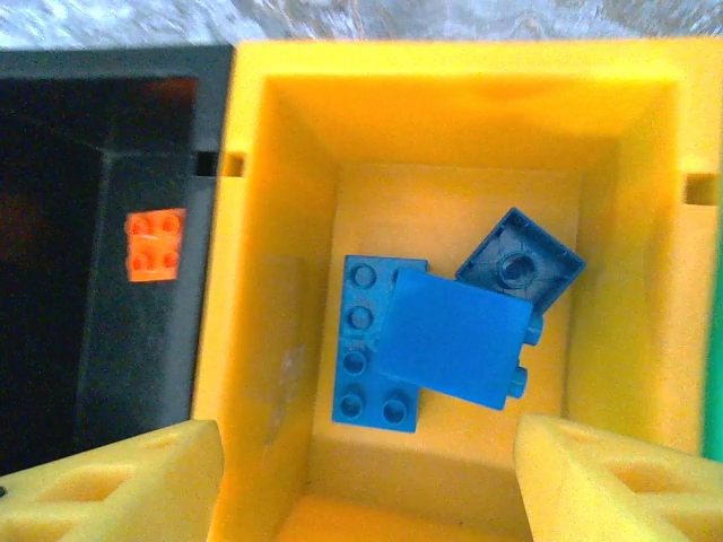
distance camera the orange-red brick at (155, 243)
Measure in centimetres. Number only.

19.9

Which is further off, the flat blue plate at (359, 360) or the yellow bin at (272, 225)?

flat blue plate

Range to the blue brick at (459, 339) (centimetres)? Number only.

13.1

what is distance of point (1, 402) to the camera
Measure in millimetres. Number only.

181

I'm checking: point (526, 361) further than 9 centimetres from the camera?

yes

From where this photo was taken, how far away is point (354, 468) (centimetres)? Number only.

18.3

